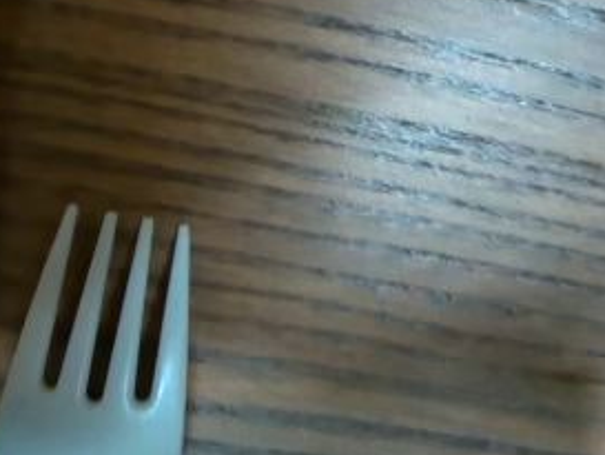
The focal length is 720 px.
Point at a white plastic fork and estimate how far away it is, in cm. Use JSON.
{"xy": [85, 453], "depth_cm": 10.1}
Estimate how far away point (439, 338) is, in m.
0.11
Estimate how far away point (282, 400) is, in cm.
10.8
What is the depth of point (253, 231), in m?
0.10
